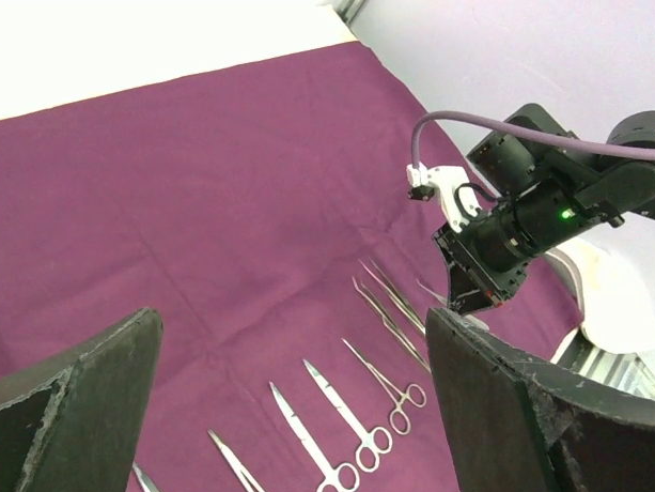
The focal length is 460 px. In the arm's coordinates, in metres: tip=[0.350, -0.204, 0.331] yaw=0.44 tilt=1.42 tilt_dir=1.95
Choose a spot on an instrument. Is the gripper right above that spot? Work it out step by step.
Instrument: pixel (368, 435)
Going straight down, the gripper lands at: (144, 450)
Error right in the picture ≈ 0.230 m
Error up in the picture ≈ 0.030 m
Picture right, in the arm's axes = (cos(yaw), sin(yaw)) = (cos(0.44), sin(0.44)) = (0.905, 0.426)
Picture up, in the arm's axes = (-sin(yaw), cos(yaw)) = (-0.426, 0.905)
Move = error right × picture right + error up × picture up = 0.230 × (0.905, 0.426) + 0.030 × (-0.426, 0.905) = (0.195, 0.125) m
Goal = tip + move = (0.350, -0.204) + (0.195, 0.125) = (0.545, -0.079) m
Length of the move = √(0.195² + 0.125²) = 0.232 m
Lined up (within 0.02 m)? 0.232 ≥ 0.02, so no
